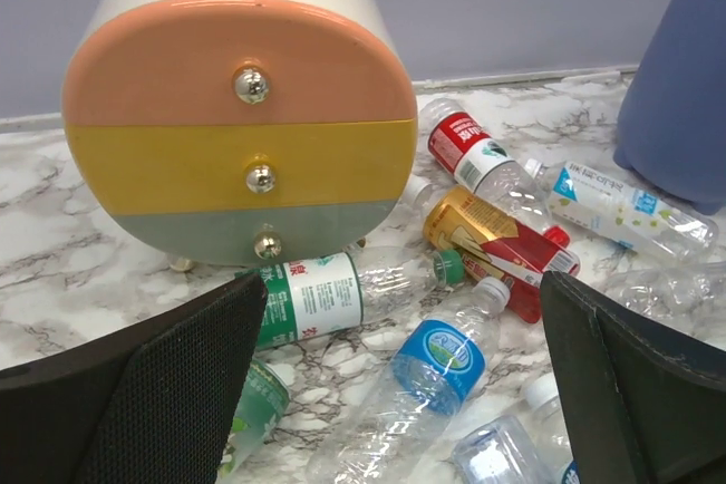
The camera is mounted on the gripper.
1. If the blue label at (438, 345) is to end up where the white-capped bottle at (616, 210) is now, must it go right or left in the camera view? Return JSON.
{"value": "right"}
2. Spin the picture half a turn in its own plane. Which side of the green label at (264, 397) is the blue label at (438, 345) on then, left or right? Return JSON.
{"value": "left"}
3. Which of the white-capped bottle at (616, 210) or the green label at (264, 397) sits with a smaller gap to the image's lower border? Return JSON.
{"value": "the green label"}
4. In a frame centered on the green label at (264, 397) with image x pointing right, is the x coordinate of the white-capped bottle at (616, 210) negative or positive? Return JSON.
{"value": "positive"}
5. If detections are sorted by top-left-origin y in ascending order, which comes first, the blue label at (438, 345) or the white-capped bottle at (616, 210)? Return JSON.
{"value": "the white-capped bottle"}
